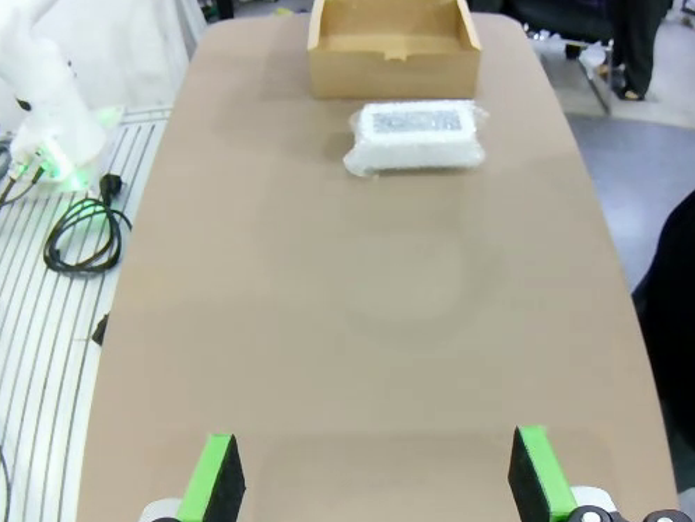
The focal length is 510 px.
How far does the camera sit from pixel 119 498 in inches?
16.50

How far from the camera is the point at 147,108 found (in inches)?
78.76

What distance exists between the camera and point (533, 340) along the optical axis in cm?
50.0

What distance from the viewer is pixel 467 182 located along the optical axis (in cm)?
62.9

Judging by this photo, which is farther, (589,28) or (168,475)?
(589,28)

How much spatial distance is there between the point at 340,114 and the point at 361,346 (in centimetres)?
36.3

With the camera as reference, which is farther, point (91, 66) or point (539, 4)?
point (539, 4)

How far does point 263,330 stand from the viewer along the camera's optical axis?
520mm

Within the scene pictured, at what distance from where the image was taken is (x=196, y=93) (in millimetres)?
764

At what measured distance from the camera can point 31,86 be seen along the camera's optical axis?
695mm

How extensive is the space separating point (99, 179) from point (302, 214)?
18.58 inches

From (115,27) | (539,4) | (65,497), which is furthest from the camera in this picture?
(539,4)

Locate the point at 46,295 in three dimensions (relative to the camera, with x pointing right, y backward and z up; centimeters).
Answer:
(-48.2, -71.7, -4.8)

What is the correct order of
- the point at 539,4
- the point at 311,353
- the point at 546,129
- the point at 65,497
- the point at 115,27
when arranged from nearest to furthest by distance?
the point at 311,353 < the point at 65,497 < the point at 546,129 < the point at 115,27 < the point at 539,4

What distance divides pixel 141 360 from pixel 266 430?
0.523 ft

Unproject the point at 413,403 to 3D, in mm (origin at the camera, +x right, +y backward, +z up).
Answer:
(62, -468, -135)

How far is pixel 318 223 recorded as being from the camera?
598 millimetres

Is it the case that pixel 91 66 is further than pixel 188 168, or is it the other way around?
pixel 91 66

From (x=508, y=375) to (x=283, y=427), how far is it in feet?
0.743

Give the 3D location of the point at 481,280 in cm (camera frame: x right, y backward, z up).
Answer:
(14.7, -54.6, -2.0)

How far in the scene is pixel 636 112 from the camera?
2141 mm

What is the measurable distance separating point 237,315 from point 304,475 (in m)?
0.185

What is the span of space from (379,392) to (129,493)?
0.265m
